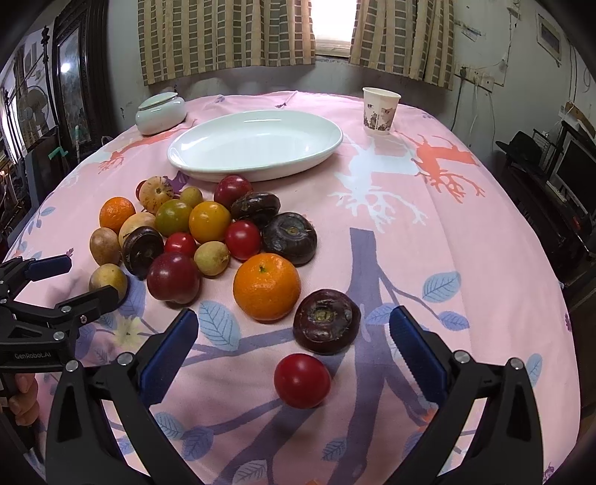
Tell me which of the small red tomato located at (302, 381) and the orange located at (266, 286) sits nearer to the lens.

small red tomato

Compute the depth of the dark purple fruit located at (327, 321) in camera coordinates. Give it in cm. A rough figure will do.

13

Find the depth of the empty white oval plate located at (257, 146). Give it in cm. A rough figure will do.

33

I need to know: is the paper cup located at (381, 111) over 70 cm from the camera? (Y/N)

N.

how far away is pixel (433, 111) from the camera in this shot
Give it in cm. A rough figure will do.

83

What's nearer the camera in this picture, pixel (387, 187) or pixel (368, 252)?

pixel (368, 252)

What's farther from the viewpoint: pixel (192, 87) or pixel (314, 185)?

pixel (192, 87)

